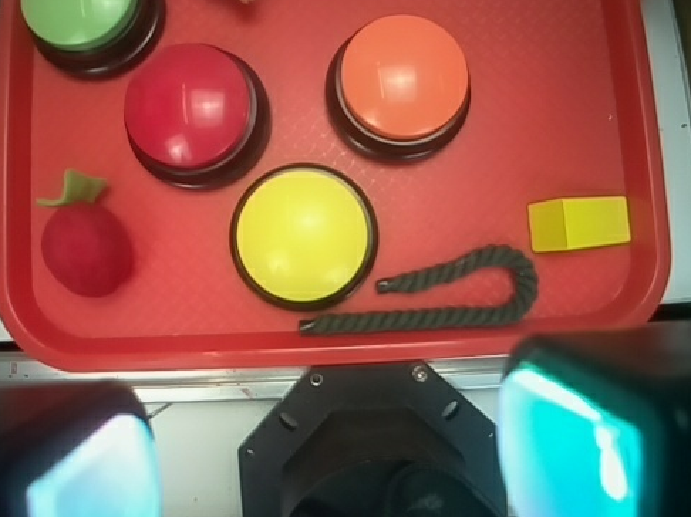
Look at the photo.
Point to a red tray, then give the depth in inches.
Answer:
(x=585, y=63), 12.0 inches
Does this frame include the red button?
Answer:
Yes
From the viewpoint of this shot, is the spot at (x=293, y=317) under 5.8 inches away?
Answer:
No
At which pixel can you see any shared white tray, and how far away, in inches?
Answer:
Can't see any shared white tray
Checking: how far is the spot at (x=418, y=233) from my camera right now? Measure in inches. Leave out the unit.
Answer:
11.6
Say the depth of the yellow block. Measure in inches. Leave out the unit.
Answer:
11.1
